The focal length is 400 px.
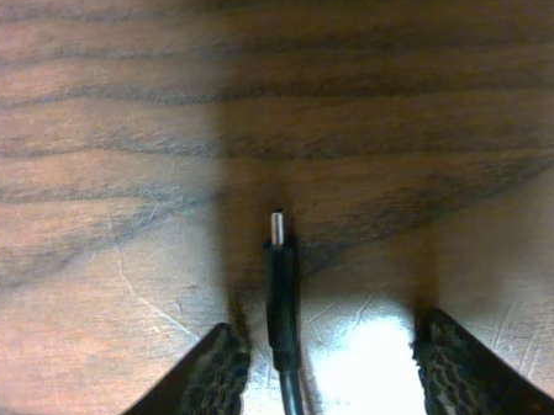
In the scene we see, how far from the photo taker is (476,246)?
84 mm

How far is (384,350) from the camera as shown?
0.096 m

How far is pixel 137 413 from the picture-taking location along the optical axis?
6.4cm

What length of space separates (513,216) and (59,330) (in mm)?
114

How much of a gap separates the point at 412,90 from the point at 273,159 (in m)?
0.032

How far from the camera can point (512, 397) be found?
5.7cm

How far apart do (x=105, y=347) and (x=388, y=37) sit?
10.1cm

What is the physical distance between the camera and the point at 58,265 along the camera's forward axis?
0.337 feet

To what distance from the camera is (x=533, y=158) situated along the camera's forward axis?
0.250 ft

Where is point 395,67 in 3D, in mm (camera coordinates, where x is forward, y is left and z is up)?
(76, -23, 27)

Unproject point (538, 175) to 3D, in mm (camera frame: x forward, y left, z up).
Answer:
(77, -54, 7)

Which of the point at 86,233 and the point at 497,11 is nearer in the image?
the point at 497,11

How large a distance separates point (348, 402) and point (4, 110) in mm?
106

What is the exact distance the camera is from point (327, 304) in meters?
0.094

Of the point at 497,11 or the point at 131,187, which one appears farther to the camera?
the point at 131,187

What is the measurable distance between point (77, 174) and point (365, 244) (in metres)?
0.066

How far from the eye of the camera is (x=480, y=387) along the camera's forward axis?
63mm

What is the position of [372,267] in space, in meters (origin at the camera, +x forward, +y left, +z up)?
(0.090, -0.022, -0.014)

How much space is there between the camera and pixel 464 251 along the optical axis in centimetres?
8.5

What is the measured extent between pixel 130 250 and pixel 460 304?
78 millimetres

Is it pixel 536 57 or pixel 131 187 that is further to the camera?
pixel 131 187
